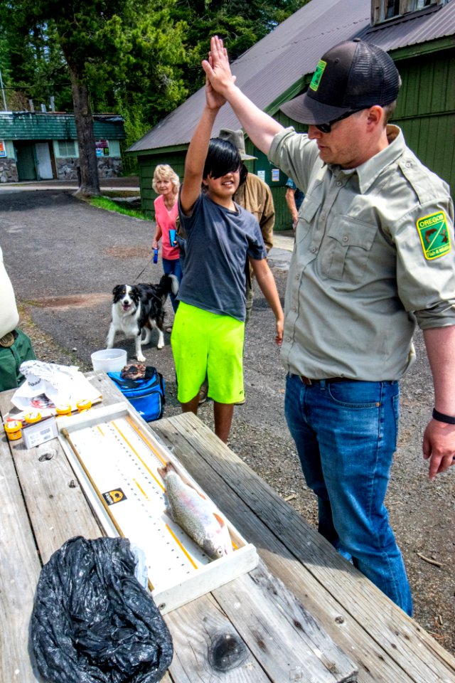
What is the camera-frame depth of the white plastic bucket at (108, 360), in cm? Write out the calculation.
Edges: (91, 360), (127, 360)
Actual span across the view ≈ 33.7 cm
Span in the image = 127 - 91 = 36 px
Focal length ≈ 510 px
Distance from the camera = focal length · actual span / span in the image = 510 · 33.7 / 36 = 477.4 cm
